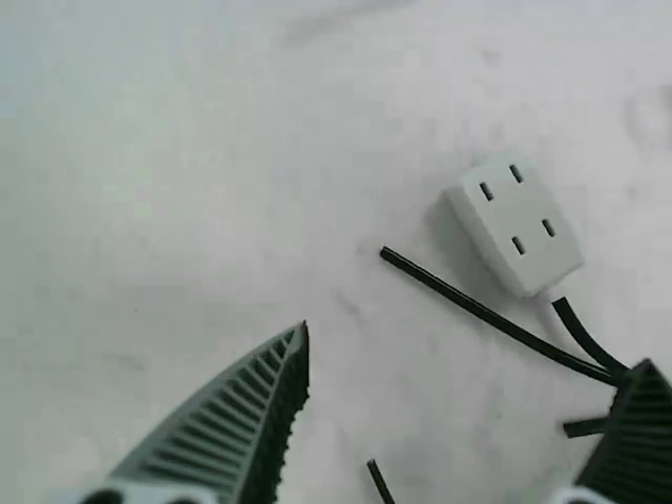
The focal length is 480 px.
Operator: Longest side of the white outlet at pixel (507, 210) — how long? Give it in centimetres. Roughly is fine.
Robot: 5 cm
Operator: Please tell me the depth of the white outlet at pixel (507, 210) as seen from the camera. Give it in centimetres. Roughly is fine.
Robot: 16 cm
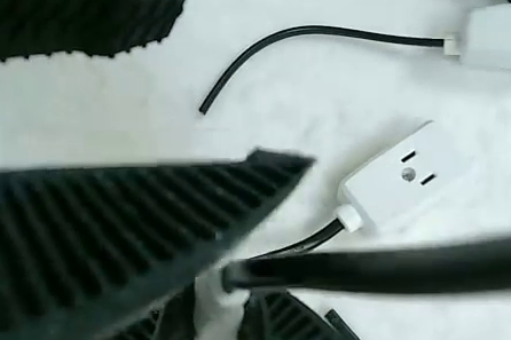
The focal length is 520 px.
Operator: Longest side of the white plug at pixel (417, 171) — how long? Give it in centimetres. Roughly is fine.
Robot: 6 cm
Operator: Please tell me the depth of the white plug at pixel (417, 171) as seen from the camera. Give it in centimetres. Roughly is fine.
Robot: 21 cm
